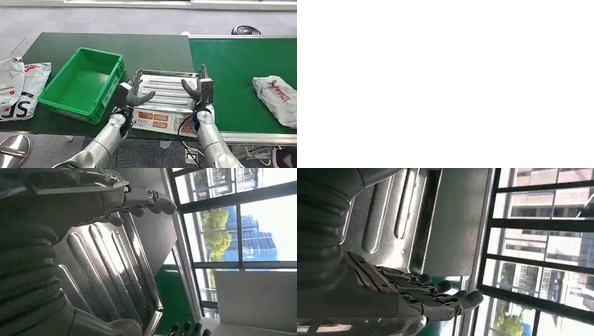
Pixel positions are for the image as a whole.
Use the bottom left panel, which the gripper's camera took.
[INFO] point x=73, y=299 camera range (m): 0.195
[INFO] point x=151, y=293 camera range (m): 0.349
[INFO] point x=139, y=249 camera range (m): 0.318
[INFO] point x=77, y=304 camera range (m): 0.199
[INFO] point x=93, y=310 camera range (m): 0.222
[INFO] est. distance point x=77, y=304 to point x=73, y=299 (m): 0.009
